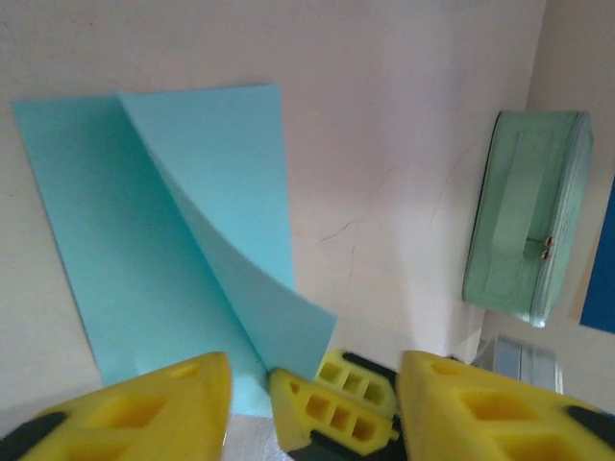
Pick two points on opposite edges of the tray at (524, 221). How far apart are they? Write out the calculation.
Real span ~ 23.7 cm
Opposite edges: (508, 313), (548, 111)
Span in the image = sqrt((548 - 508)**2 + (313 - 111)**2) = 206 px
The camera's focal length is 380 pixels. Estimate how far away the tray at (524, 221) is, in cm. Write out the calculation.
Depth = focal length * real span / span in the image = 380 * 23.7 / 206 = 43.7 cm
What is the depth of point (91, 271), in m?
0.121
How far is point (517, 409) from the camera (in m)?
0.068
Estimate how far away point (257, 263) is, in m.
0.181
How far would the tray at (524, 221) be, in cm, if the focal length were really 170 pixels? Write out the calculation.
Depth = focal length * real span / span in the image = 170 * 23.7 / 206 = 19.6 cm
